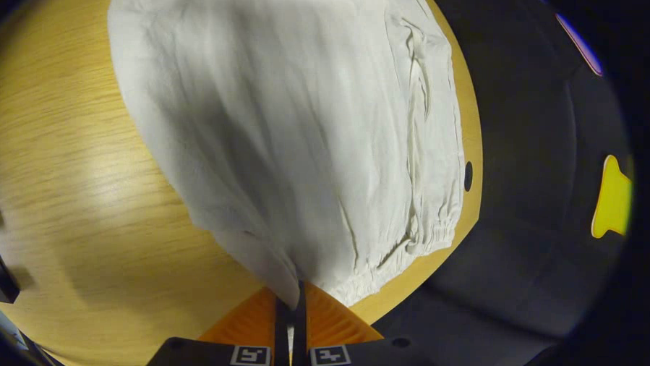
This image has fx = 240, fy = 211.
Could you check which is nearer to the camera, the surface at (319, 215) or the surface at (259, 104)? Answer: the surface at (259, 104)
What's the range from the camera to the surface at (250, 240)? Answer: 0.103 m
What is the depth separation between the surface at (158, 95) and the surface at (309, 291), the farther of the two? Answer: 0.045 m
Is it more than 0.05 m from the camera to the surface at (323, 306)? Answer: yes
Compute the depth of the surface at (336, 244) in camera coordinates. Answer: 0.142 m
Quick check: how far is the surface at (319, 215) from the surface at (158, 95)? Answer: 0.107 m
